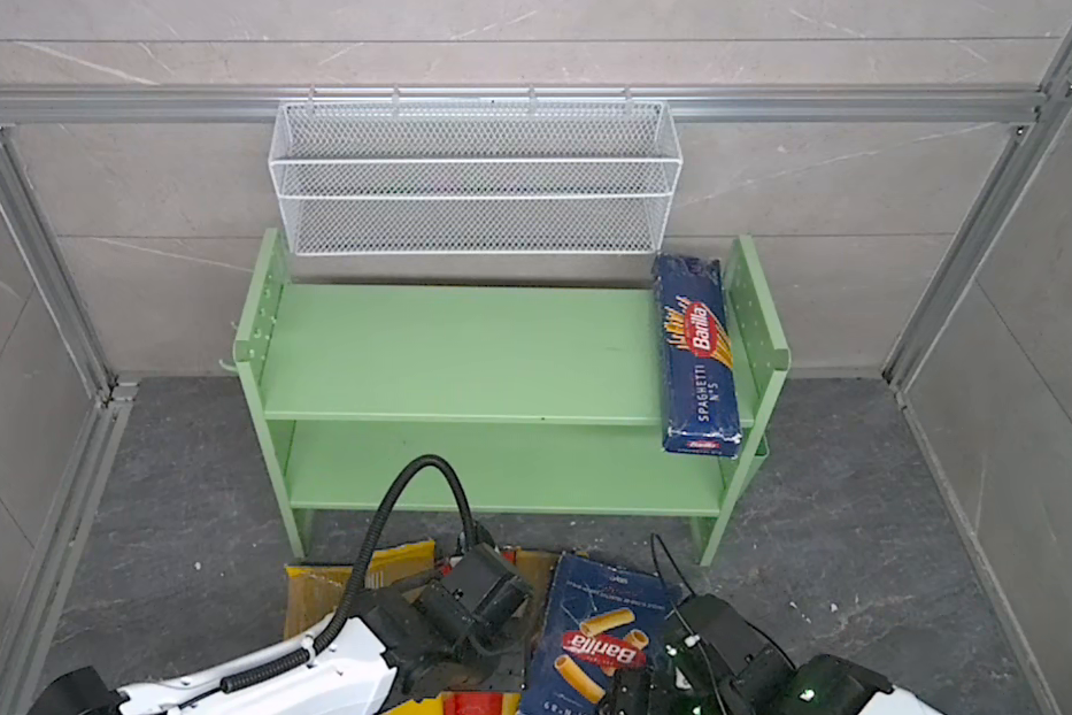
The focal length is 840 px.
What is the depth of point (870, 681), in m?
0.587
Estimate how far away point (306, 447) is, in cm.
99.0
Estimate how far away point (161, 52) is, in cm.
90.1
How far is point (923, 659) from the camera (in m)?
0.954
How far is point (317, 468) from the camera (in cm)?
97.3
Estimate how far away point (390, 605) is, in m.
0.620
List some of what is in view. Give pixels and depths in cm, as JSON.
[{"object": "white wire mesh basket", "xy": [337, 192], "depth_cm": 95.2}]
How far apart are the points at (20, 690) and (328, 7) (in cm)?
81.9
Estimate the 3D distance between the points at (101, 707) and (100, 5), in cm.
75.0
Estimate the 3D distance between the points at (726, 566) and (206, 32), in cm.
84.6
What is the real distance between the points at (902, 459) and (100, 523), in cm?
106.8
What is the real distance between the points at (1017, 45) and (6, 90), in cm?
110.4
